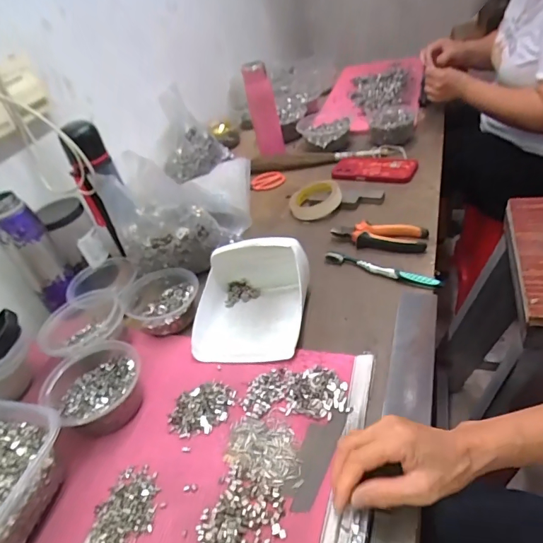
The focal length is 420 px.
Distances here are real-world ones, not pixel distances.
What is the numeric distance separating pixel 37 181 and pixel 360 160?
0.624 metres

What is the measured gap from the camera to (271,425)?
0.457 m

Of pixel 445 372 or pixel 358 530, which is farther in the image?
pixel 445 372

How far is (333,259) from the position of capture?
665 mm

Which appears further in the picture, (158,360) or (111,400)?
(158,360)

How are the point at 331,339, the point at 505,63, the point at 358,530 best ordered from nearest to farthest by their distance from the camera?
1. the point at 358,530
2. the point at 331,339
3. the point at 505,63

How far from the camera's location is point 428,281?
57.9cm

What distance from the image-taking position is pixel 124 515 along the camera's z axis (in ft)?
1.353

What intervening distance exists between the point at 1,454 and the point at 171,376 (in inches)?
7.68

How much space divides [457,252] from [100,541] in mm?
1437

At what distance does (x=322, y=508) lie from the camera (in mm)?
383

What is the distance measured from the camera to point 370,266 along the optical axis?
0.627 m

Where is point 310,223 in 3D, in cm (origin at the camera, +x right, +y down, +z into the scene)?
(7.3, -9.1, 78.9)

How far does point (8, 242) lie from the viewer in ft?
1.996

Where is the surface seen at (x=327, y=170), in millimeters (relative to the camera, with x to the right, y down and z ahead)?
(129, -232, 952)

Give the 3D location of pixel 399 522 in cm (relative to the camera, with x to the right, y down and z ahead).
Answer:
(11.3, 22.3, 36.9)

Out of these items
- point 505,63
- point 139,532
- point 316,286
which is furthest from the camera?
point 505,63

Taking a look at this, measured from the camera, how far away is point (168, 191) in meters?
0.682

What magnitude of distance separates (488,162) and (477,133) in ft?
0.310

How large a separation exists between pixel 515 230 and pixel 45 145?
2.586 feet

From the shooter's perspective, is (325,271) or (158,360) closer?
(158,360)

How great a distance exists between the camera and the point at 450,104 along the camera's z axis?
1065 mm

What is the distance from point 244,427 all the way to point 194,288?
0.233m
